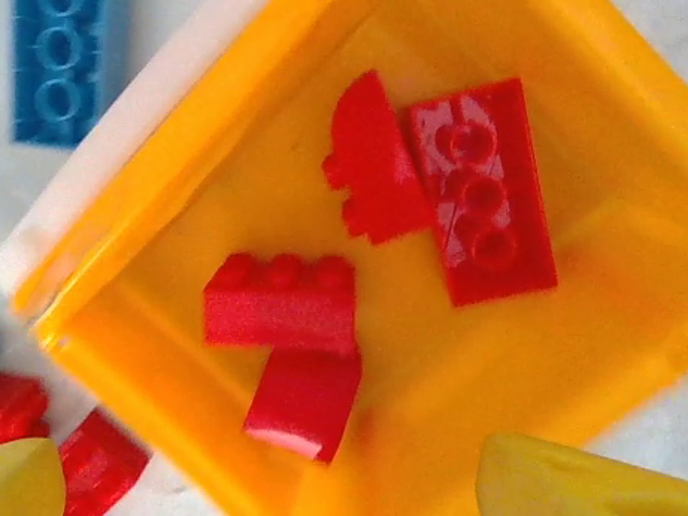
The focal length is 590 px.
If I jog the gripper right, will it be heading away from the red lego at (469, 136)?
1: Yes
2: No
2

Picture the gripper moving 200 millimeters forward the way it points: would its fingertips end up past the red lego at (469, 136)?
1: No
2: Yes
2

